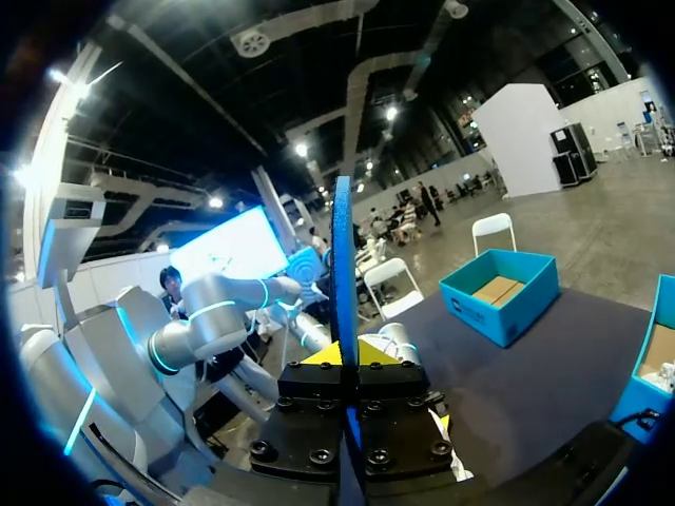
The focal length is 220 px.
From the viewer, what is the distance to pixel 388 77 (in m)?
4.456

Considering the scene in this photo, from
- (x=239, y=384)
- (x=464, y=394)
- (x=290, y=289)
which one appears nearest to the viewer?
(x=464, y=394)

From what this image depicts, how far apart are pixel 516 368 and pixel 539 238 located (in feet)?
9.665

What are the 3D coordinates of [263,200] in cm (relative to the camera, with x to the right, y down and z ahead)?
(-252.5, -165.8, 579.0)

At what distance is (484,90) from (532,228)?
4640 millimetres

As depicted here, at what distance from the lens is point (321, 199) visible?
6.678 metres

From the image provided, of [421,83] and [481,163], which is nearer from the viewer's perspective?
[421,83]

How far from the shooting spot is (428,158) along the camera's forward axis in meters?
6.668

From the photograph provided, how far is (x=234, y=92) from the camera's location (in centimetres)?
319.2

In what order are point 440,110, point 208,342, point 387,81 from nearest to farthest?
point 208,342 < point 387,81 < point 440,110

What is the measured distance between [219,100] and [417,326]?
528.4cm

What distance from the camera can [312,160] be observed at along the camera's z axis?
6367 millimetres

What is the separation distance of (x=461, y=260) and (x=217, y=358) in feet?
11.409

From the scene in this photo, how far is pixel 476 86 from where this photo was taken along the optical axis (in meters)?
4.241

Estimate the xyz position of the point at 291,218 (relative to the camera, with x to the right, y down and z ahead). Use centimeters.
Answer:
(-184.4, -123.4, 650.7)

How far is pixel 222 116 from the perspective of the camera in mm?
3568

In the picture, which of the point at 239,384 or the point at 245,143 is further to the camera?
the point at 245,143

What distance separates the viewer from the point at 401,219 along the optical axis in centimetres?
660.1

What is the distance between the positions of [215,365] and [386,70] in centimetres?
670.3

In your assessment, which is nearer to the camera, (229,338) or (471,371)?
(229,338)

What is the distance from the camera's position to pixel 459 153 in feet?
19.827

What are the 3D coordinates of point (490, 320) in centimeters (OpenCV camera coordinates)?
(38.5, 17.1, 51.3)

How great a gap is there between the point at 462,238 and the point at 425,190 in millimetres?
2922
